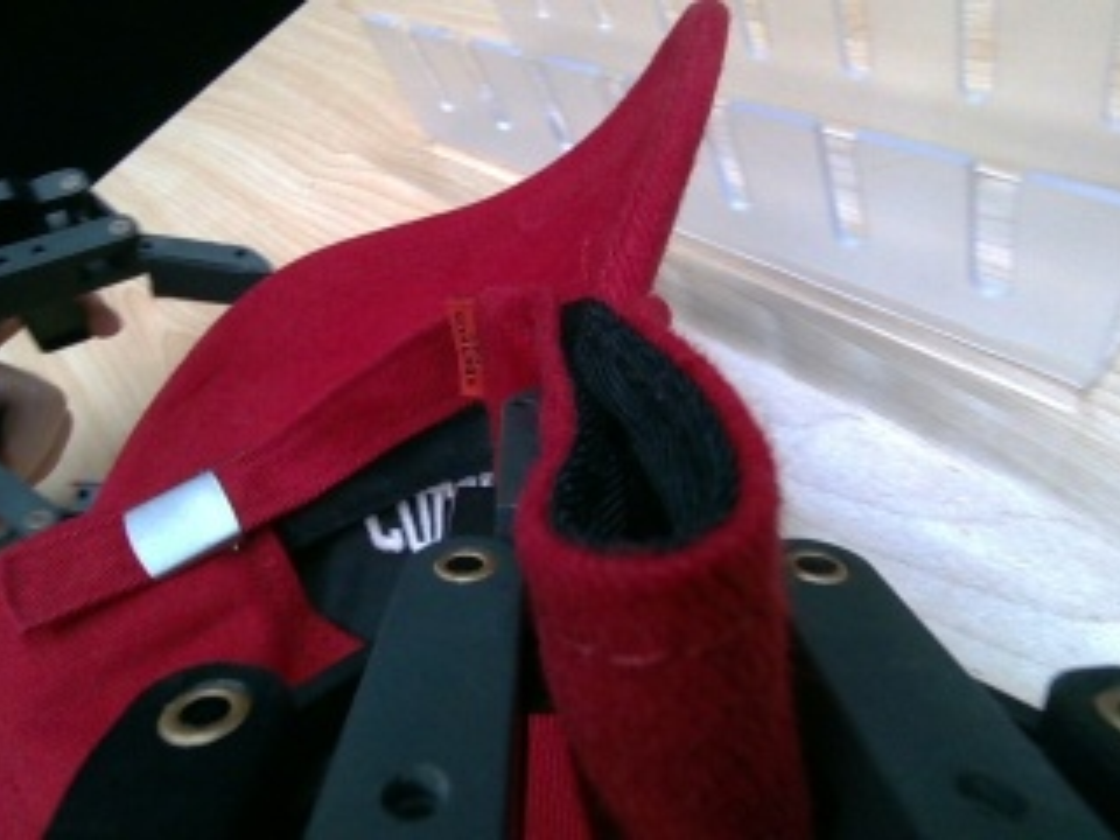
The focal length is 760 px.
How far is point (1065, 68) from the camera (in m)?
0.200
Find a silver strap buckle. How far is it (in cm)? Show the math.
Position in the image: (180, 523)
Edges: (135, 548), (229, 502)
Size in pixels = √((229 - 135)² + (548 - 502)²) = 105 px
Real size ≈ 2.3 cm
Depth = focal length · real size / size in pixels = 760 · 2.3 / 105 = 16.6 cm
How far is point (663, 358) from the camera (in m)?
0.086
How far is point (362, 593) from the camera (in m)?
0.194
